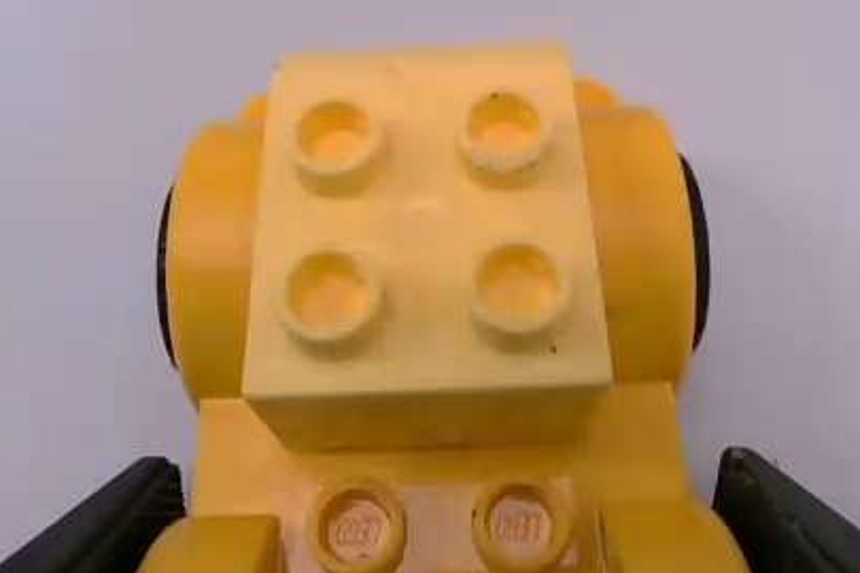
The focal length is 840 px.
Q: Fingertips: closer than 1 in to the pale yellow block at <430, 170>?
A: No
